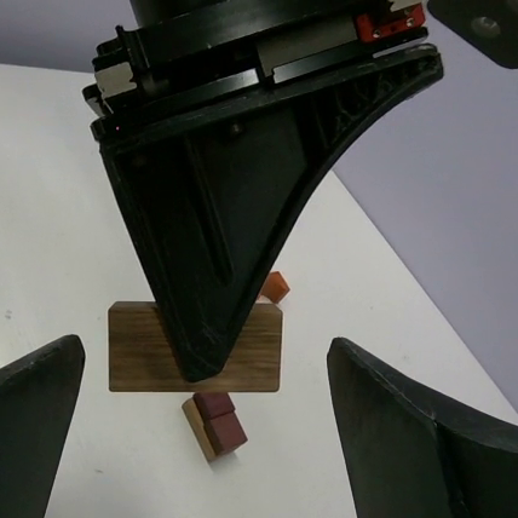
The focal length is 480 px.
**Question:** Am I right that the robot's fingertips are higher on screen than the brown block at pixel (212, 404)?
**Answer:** Yes.

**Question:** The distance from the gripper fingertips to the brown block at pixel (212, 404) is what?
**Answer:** 30.3 cm.

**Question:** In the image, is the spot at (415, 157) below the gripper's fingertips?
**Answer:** No.

